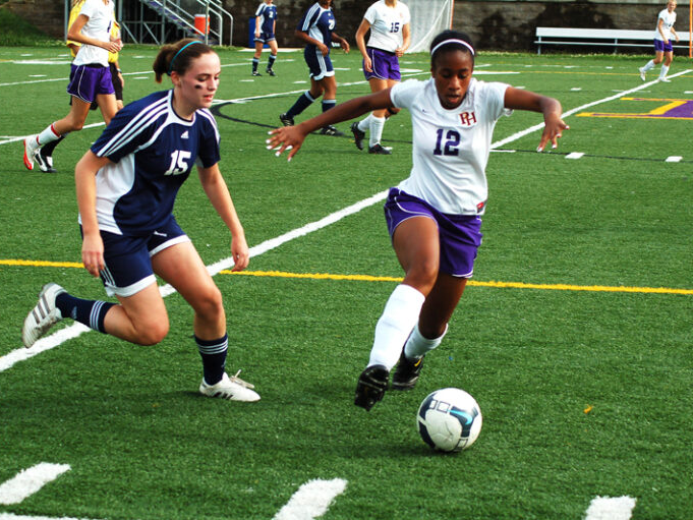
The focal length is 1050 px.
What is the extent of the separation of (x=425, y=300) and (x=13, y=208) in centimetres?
557

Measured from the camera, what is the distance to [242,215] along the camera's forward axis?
909 cm

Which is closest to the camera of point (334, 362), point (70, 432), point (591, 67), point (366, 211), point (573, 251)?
point (70, 432)

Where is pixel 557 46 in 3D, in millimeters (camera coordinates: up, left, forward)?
(8224, -8107, 40184)

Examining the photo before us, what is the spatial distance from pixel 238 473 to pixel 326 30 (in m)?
11.4

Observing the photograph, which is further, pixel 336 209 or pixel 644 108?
pixel 644 108

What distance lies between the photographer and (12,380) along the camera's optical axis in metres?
5.01

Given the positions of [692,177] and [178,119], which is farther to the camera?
[692,177]

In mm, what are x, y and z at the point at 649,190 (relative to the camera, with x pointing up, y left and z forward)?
(697, -3056, 10518)

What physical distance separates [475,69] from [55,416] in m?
25.4

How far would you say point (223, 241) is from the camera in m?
8.13

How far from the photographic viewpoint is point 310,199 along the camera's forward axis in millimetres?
9822

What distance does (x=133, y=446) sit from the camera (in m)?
4.25

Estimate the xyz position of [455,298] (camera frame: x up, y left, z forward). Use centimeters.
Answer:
(-18, -51, 489)

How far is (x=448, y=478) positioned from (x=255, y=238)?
450cm

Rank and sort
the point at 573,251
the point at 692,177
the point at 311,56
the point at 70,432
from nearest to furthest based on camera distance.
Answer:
the point at 70,432
the point at 573,251
the point at 692,177
the point at 311,56

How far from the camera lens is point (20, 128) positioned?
14.7 m

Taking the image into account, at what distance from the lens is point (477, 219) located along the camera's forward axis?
191 inches

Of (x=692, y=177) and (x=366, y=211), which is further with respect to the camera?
(x=692, y=177)

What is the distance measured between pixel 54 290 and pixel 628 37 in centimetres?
3696

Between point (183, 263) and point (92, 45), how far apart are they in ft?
22.6

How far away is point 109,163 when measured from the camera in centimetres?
461

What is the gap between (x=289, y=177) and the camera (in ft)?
36.4
